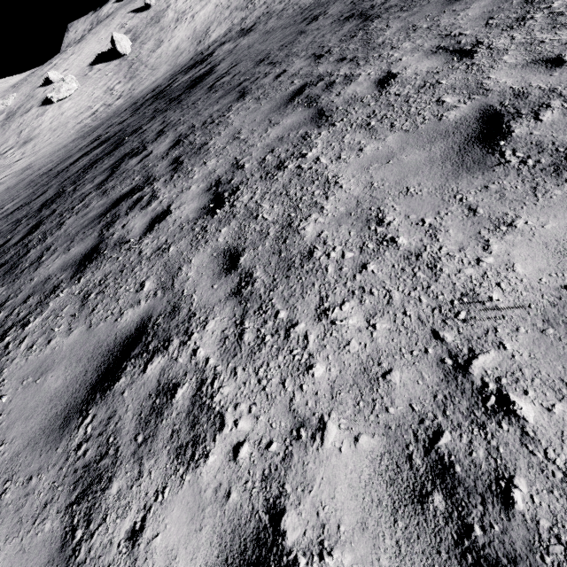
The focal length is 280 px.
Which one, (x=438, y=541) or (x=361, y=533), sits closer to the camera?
(x=438, y=541)

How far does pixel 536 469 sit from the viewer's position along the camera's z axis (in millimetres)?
1241

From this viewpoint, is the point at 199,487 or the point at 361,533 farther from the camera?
the point at 199,487

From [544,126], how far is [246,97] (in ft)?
21.3

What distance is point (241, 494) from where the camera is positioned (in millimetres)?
1556

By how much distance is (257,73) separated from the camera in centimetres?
870

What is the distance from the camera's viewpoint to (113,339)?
272cm

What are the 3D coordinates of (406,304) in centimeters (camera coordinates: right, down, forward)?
(83, 14, 192)

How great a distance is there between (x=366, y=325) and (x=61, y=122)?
132 ft

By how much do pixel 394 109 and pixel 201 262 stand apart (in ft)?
10.4

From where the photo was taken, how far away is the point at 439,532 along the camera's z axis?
48.2 inches

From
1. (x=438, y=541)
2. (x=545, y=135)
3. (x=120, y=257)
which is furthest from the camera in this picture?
(x=120, y=257)

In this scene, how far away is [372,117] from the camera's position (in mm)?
3775

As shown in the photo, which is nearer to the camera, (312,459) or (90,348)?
(312,459)

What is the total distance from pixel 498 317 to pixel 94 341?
336 centimetres

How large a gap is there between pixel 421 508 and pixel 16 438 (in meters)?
3.01

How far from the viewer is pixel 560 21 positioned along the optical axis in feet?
11.9

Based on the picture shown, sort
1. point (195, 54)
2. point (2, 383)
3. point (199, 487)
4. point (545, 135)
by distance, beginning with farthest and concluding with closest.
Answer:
1. point (195, 54)
2. point (2, 383)
3. point (545, 135)
4. point (199, 487)

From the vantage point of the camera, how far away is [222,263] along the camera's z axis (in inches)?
113

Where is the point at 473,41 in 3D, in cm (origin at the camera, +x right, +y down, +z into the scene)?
(282, -359, 420)

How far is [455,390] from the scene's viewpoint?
4.99ft

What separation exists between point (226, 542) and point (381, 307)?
1594mm

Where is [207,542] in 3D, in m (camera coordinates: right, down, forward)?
(-0.39, 1.35, 1.47)
